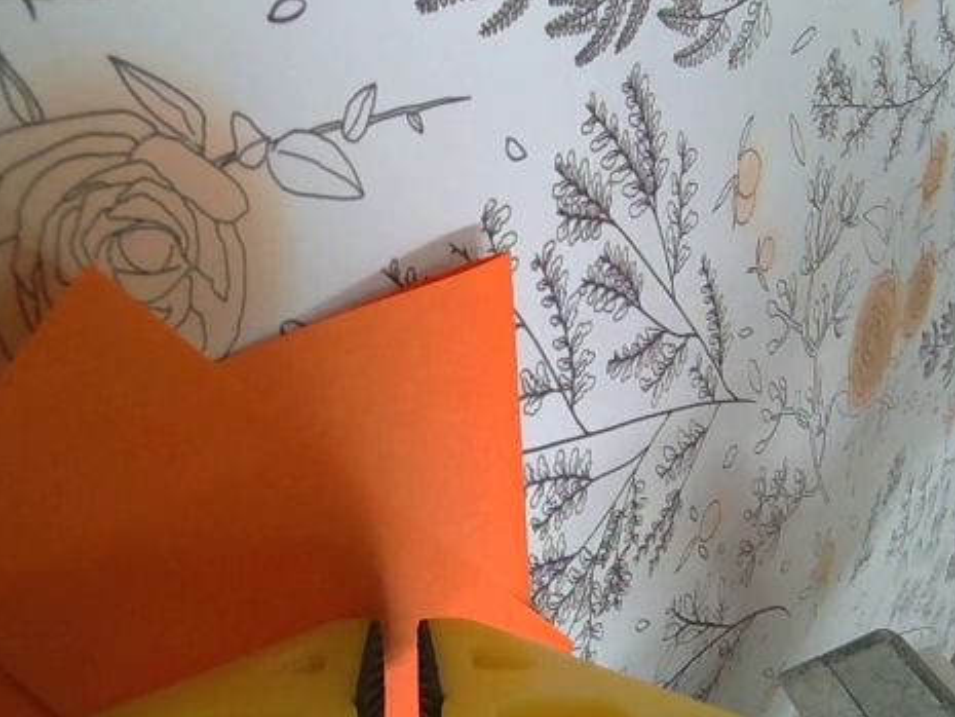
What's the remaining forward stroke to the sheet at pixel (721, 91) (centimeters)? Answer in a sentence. The gripper's remaining advance to be level with the sheet at pixel (721, 91) is 7 cm.
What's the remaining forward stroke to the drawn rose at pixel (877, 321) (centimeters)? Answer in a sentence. The gripper's remaining advance to be level with the drawn rose at pixel (877, 321) is 13 cm.
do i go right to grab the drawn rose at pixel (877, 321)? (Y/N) Y.
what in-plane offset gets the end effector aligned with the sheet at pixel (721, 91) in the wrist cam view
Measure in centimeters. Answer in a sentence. Getting the TCP in line with the sheet at pixel (721, 91) takes 5 cm right and 5 cm up.
